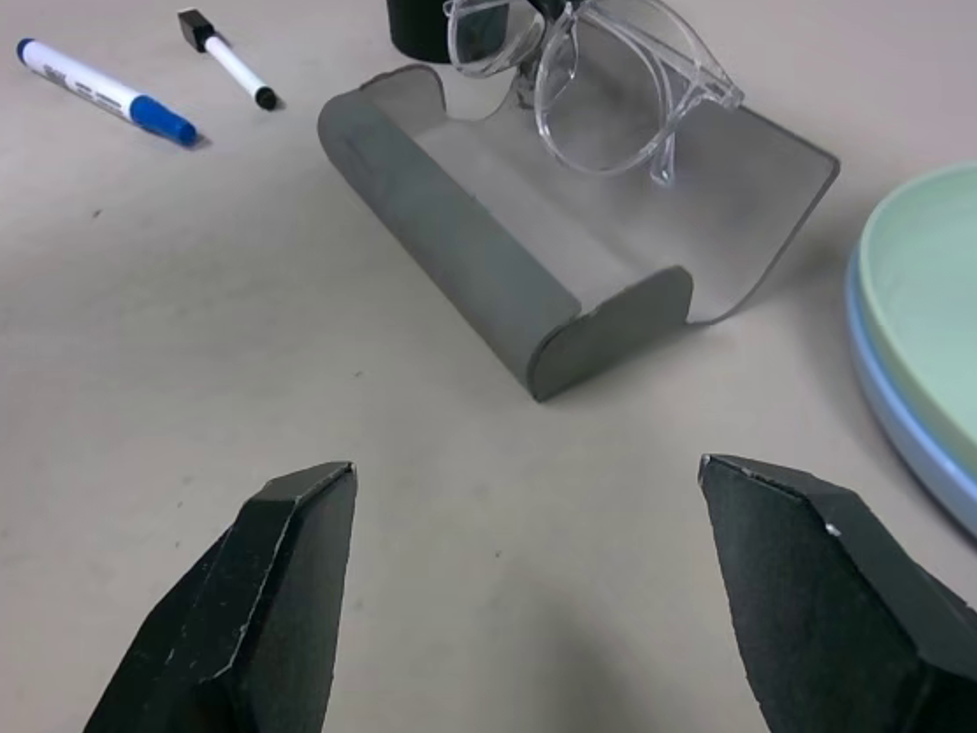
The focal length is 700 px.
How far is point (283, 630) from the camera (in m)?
0.070
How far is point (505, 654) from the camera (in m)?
0.154
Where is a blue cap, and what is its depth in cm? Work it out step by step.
Position in the image: (150, 115)
Endpoints: (132, 104), (194, 141)
Span in pixels = sqrt((194 - 132)^2 + (141 - 104)^2) = 72 px
Actual span ≈ 2.9 cm
Depth = focal length * actual span / span in pixels = 700 * 2.9 / 72 = 28.2 cm
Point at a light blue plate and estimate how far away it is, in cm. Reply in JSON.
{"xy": [974, 507], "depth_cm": 15.6}
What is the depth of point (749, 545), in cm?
9.0
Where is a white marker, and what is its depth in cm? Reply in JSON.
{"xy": [197, 27], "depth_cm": 33.5}
